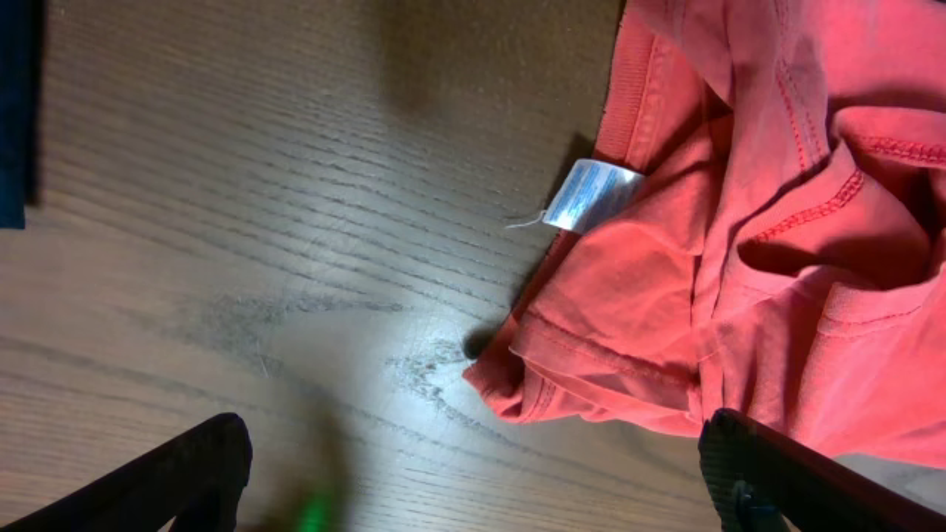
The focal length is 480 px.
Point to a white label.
(x=591, y=192)

